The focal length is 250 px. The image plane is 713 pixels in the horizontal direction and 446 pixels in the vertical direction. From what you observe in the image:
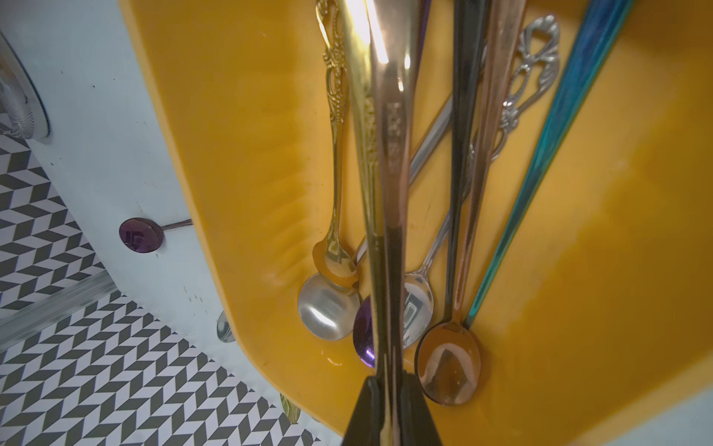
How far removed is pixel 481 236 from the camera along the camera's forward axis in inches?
4.94

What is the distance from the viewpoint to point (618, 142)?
0.279 feet

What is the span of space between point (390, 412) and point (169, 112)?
118 mm

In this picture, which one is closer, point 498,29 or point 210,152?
point 498,29

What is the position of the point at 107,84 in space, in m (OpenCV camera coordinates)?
(-0.226, -0.120, 0.212)

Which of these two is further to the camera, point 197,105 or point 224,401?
point 224,401

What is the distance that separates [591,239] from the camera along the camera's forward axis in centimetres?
9.9

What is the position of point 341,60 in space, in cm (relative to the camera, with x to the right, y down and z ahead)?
(-1.4, -7.1, 10.8)

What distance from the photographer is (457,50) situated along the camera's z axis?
91 mm

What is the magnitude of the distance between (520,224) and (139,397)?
579mm

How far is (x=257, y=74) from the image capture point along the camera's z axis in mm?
108

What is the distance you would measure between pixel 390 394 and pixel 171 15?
0.428 ft

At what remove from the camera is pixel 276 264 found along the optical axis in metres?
0.165

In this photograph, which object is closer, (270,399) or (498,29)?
(498,29)

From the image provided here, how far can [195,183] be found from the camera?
0.104 meters

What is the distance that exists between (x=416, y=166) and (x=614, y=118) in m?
0.070

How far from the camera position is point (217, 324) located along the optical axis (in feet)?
1.203
